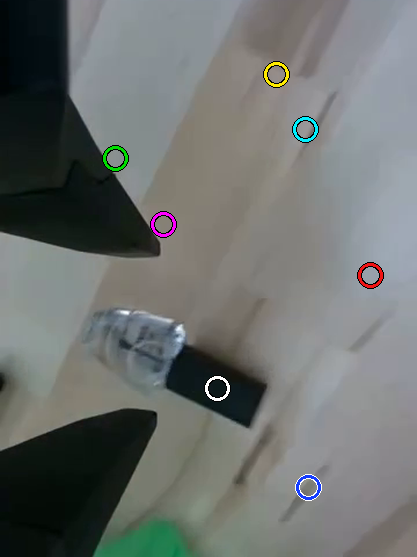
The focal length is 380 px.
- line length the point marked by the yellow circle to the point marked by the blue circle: 13 centimeters
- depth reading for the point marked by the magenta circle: 13 centimeters
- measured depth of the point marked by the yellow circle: 12 centimeters
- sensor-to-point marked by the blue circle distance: 12 centimeters
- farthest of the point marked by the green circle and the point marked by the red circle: The point marked by the green circle
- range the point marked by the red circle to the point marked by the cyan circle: 5 centimeters
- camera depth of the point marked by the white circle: 12 centimeters
